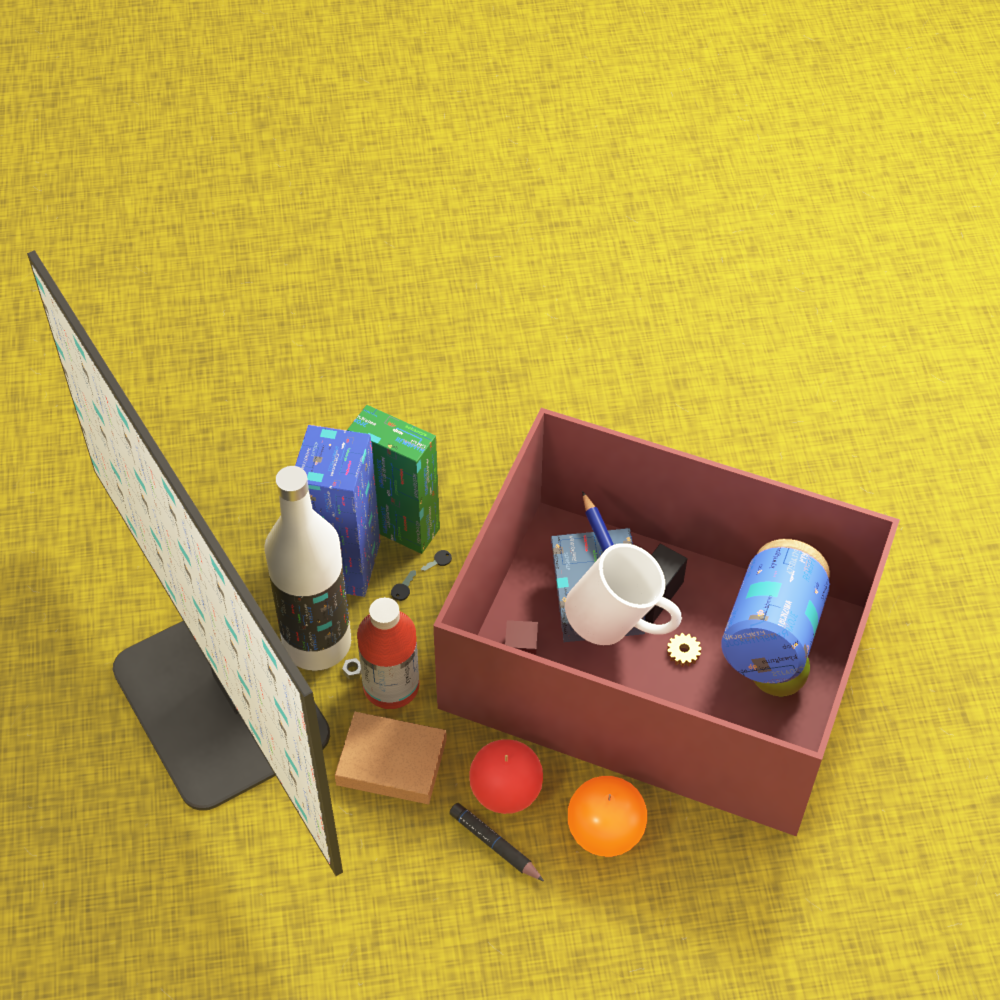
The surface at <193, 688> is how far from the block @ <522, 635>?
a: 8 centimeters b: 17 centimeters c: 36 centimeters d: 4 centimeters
c
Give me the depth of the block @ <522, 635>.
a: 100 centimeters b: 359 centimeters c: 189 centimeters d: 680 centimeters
c
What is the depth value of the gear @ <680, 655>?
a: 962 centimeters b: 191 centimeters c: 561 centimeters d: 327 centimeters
b
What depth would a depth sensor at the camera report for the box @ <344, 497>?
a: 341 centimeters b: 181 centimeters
b
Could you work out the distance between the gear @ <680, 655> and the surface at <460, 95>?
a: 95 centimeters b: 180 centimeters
a
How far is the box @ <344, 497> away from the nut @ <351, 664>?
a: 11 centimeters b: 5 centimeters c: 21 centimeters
c
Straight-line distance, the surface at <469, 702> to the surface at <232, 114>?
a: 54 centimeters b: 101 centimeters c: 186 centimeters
b
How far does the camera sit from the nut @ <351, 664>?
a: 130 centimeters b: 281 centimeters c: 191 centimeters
c
